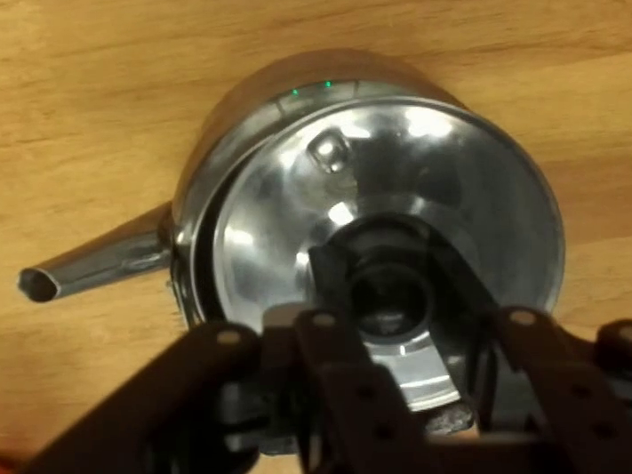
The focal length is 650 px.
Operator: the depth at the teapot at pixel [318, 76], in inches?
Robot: Roughly 6.7 in
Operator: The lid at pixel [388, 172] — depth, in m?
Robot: Roughly 0.164 m
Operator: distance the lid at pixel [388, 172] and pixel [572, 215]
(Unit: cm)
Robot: Roughly 14.4 cm
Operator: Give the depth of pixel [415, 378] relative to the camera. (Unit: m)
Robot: Roughly 0.176 m
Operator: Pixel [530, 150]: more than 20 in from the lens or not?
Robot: No
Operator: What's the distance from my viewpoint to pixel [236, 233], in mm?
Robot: Roughly 170 mm
